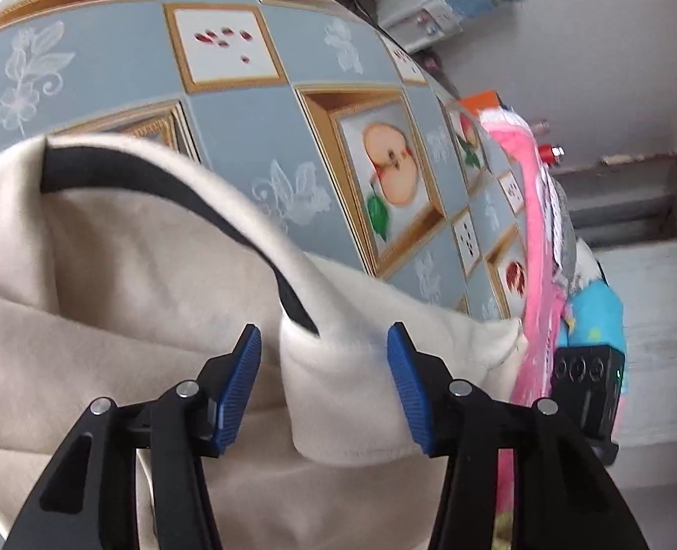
(1) Let me know the depth of the spot at (128, 353).
Solution: 8.3 cm.
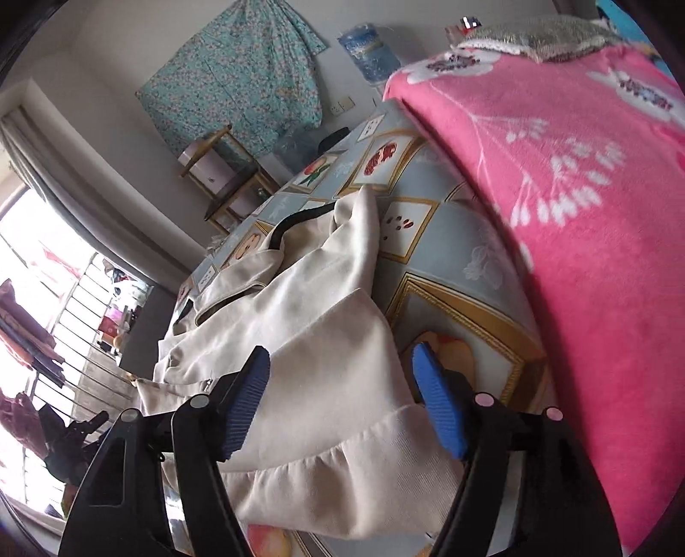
(2) Let me know the depth of the spot at (358, 146).
Solution: 42.5 cm.
